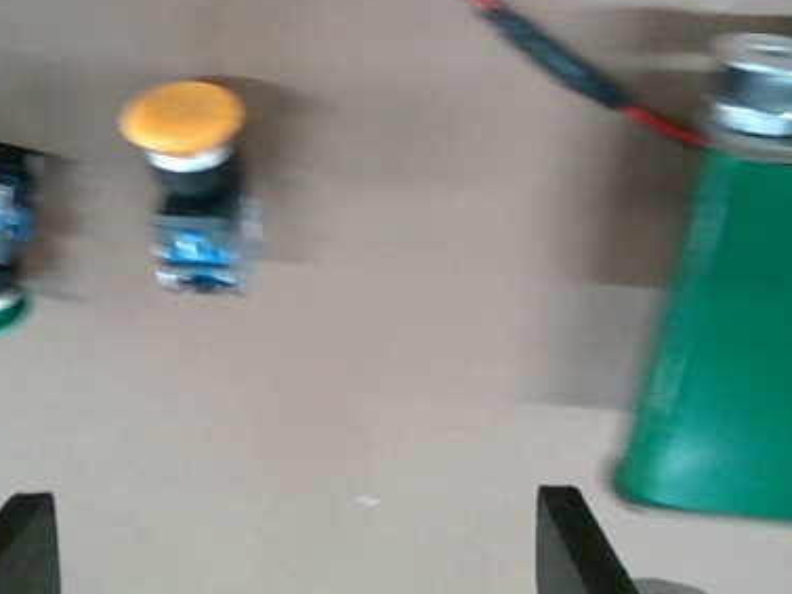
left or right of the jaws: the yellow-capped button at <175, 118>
Left
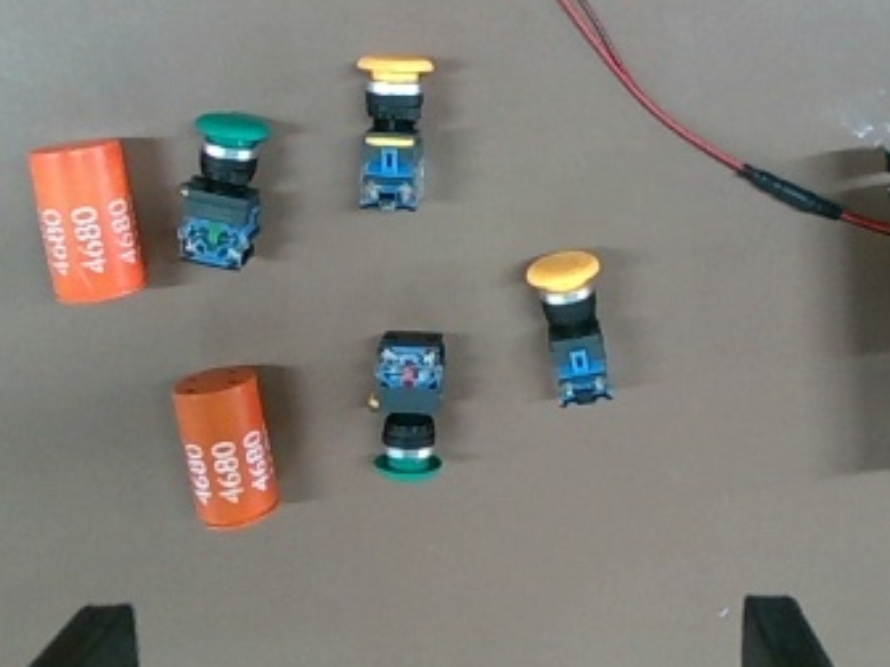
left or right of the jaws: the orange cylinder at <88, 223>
Left
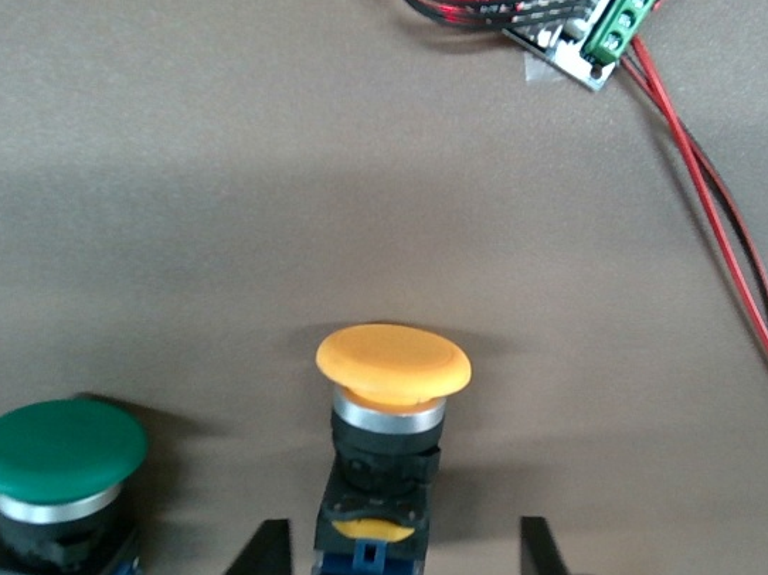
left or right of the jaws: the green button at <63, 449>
Left
